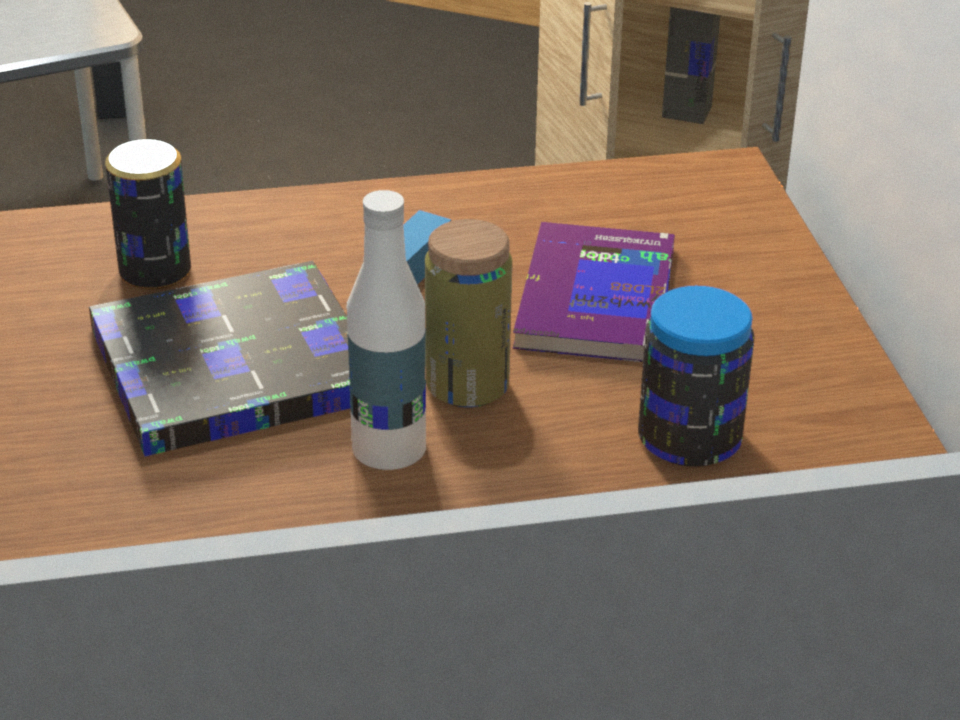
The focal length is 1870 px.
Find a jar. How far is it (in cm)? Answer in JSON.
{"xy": [468, 312], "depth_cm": 149.0}
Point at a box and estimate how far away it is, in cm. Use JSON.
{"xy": [226, 356], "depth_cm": 156.6}
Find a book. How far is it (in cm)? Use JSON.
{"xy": [592, 290], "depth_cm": 166.6}
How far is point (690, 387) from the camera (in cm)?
144.1
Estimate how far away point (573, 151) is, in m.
2.994
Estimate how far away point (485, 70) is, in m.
3.933
